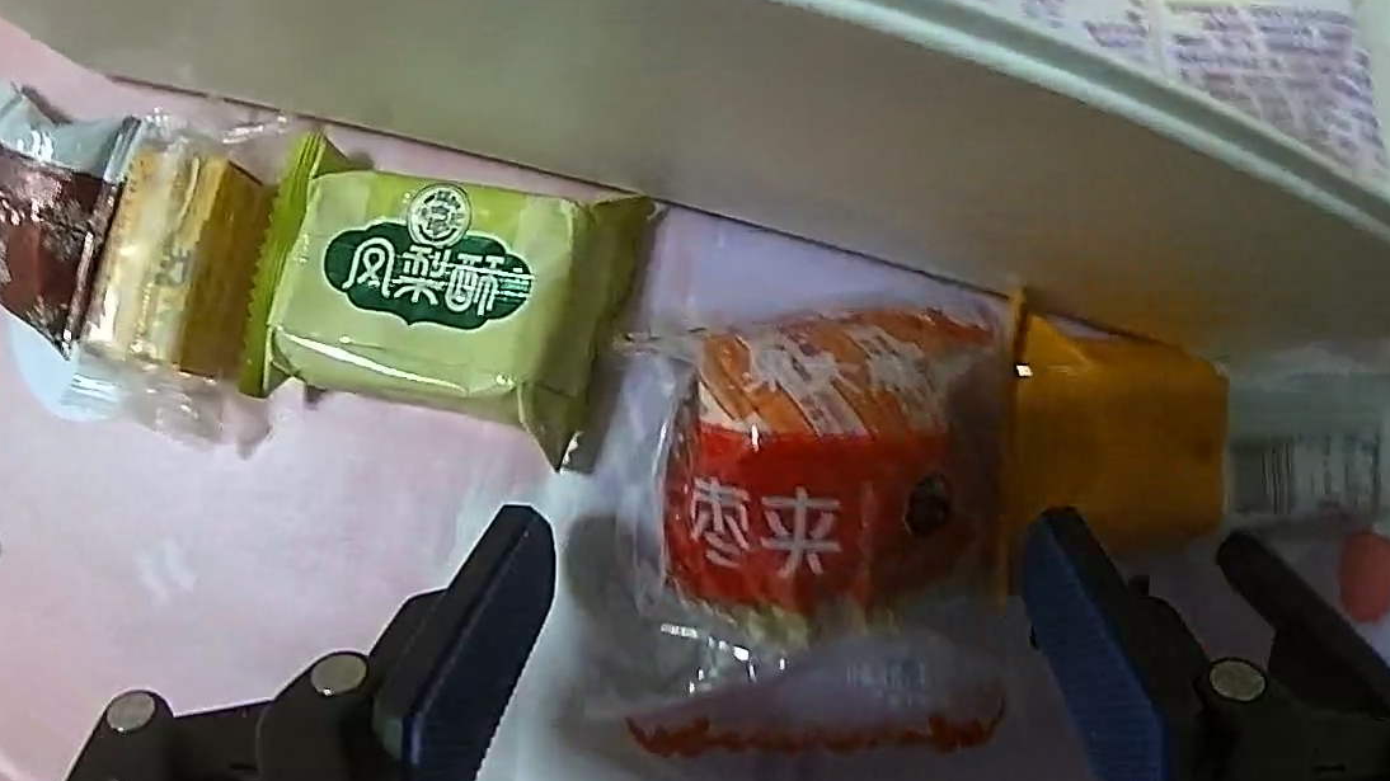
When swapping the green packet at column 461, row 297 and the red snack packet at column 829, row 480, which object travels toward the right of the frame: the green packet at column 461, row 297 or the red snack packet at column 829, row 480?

the green packet

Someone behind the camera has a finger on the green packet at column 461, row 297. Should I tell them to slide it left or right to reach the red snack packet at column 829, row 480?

right

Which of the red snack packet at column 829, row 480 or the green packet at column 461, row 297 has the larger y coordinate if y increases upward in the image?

the green packet

